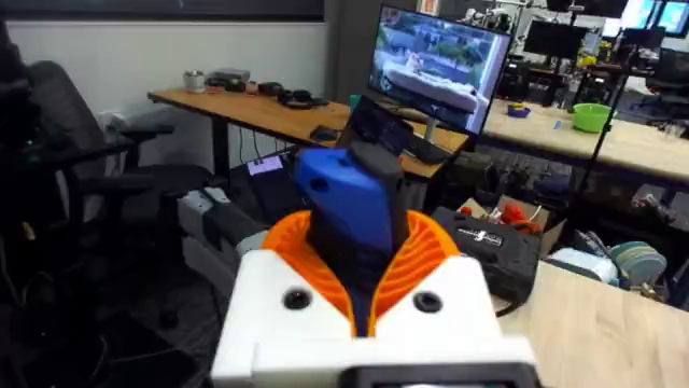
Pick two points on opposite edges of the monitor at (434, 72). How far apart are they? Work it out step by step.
Physical size ≈ 35.4 cm
Edge pixels: (426, 112), (446, 21)
Size in pixels = √((446 − 426)² + (112 − 21)²) = 93 px
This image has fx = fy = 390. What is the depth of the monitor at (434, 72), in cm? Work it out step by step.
Distance from the camera = focal length × physical size / size in pixels = 390 × 35.4 / 93 = 148.5 cm
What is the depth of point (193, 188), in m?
1.832
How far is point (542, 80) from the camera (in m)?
4.957
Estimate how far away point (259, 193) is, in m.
1.076
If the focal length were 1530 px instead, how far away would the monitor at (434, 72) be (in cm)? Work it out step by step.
Distance from the camera = focal length × physical size / size in pixels = 1530 × 35.4 / 93 = 582.4 cm
